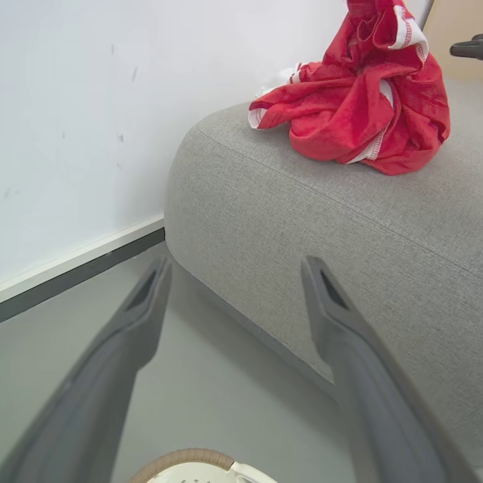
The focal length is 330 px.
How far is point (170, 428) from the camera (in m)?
0.438
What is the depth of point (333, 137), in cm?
32.9
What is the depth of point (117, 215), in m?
0.600
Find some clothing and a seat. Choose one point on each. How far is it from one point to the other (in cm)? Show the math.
Clothing: pixel (361, 107), depth ≈ 32.6 cm
Seat: pixel (408, 268), depth ≈ 31.5 cm
Offset across the image ≈ 16.7 cm
Depth offset = 32.6 - 31.5 = 1.1 cm
Distance = √(offset across the image² + depth offset²) = √(16.7² + 1.1²) = 16.7 cm
